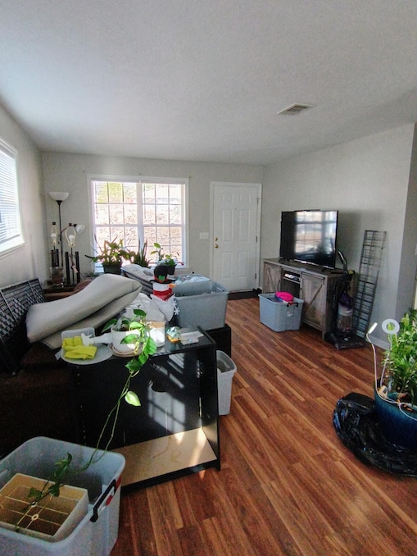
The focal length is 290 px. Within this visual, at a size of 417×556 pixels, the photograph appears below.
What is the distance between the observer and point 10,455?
1362mm

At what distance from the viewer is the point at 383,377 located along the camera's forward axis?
6.91 ft

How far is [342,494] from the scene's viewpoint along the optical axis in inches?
64.7

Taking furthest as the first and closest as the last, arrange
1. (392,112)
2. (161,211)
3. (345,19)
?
(161,211), (392,112), (345,19)

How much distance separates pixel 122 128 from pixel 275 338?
3036mm

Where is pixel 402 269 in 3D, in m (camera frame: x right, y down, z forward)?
(2.13, -0.11, 3.17)

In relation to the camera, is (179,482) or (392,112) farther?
(392,112)

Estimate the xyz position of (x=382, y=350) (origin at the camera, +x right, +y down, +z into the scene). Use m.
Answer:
(2.03, 0.83, 3.45)

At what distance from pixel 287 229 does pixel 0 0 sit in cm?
382

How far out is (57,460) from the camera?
145 centimetres

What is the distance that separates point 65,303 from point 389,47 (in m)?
2.48

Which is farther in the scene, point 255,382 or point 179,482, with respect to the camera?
point 255,382

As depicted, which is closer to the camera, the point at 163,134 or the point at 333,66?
the point at 333,66

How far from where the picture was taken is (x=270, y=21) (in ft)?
4.42

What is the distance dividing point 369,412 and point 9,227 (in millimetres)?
3321

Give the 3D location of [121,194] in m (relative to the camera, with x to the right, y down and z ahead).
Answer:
(-1.46, -1.41, 4.79)

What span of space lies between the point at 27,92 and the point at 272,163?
4008 mm

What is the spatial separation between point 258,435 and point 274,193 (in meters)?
4.17

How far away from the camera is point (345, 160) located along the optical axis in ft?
12.1

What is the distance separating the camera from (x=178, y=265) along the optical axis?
17.2 feet

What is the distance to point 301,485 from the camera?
1.69 m

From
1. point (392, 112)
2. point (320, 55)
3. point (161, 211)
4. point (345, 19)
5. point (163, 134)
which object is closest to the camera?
point (345, 19)

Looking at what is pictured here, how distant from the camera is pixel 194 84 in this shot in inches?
80.7
